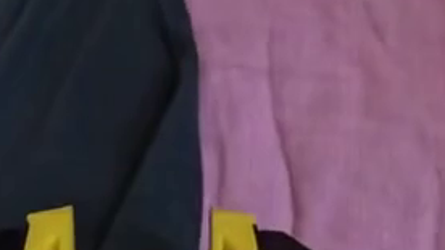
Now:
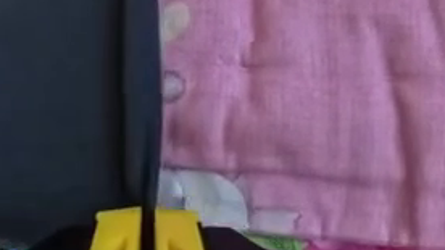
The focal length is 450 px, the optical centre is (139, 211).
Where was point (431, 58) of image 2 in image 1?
out of view
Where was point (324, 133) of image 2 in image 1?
out of view
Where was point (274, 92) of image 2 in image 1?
out of view
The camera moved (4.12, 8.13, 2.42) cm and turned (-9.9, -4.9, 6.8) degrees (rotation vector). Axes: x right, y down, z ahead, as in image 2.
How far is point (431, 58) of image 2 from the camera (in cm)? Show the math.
Same point in image 1: out of view, so can't triangulate
Depth by eye ≈ 14.8 cm
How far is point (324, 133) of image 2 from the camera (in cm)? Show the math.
Same point in image 1: out of view, so can't triangulate
Depth by eye ≈ 16.8 cm
